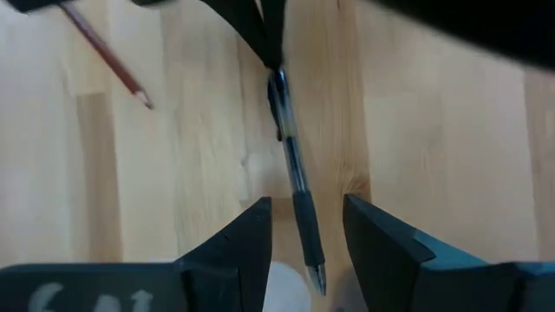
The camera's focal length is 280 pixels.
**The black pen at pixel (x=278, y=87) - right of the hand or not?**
no

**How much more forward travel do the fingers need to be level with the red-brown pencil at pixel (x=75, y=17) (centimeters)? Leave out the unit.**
13.6

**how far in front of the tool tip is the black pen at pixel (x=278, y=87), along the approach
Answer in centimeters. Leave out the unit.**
9.1

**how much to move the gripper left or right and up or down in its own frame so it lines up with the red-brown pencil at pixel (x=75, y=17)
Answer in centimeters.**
left 16.5 and up 8.5

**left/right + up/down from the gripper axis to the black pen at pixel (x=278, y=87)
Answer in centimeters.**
left 1.1 and up 3.7

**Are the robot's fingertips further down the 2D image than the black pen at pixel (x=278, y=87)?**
yes

